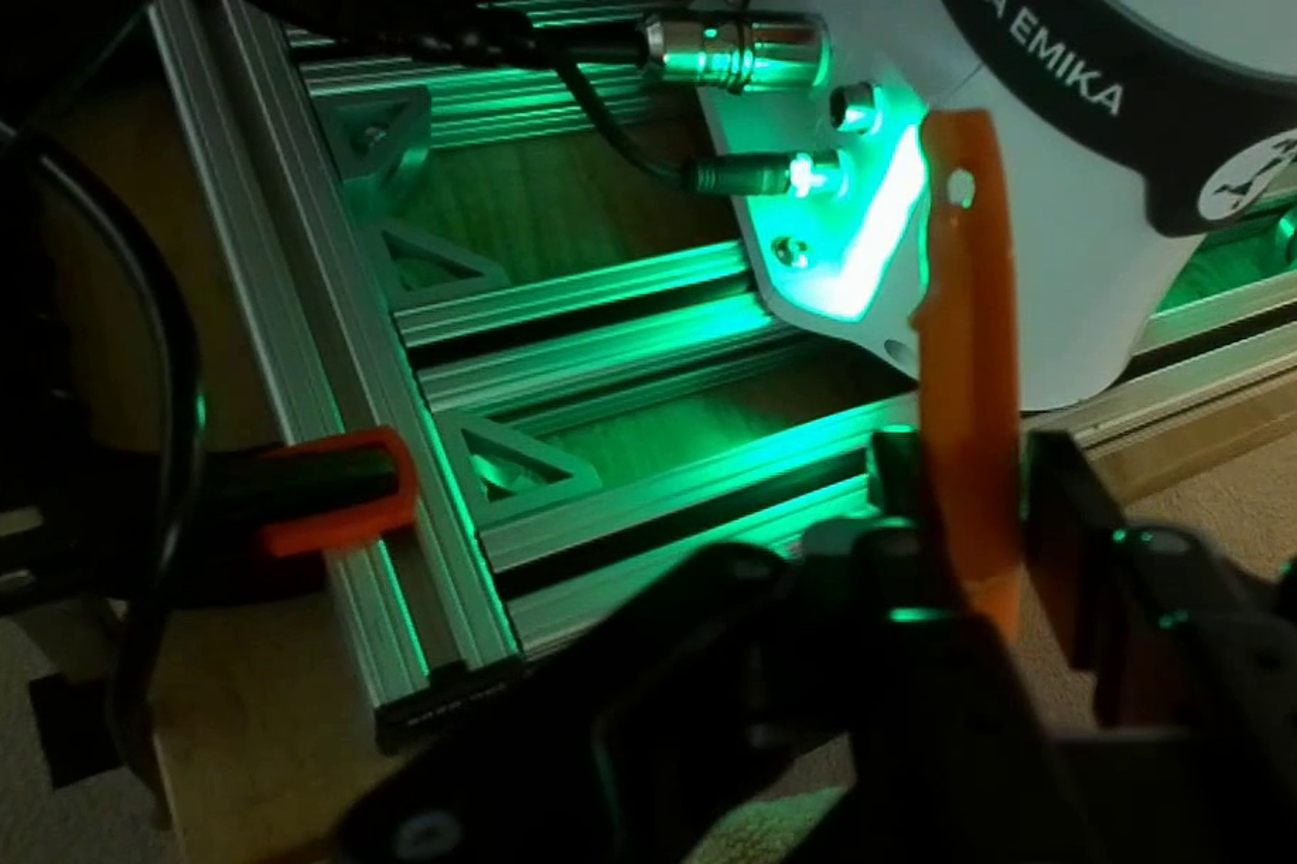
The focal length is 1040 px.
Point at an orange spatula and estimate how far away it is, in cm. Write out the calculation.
Pixel: (969, 300)
Opposite edges: (920, 377), (1017, 375)
Size in pixels = √((1017 - 920)² + (377 - 375)²) = 97 px
Physical size ≈ 1.5 cm
Depth = focal length · physical size / size in pixels = 1040 · 1.5 / 97 = 16.1 cm
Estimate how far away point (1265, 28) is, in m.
0.251
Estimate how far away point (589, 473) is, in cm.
30.5
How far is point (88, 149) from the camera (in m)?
0.350
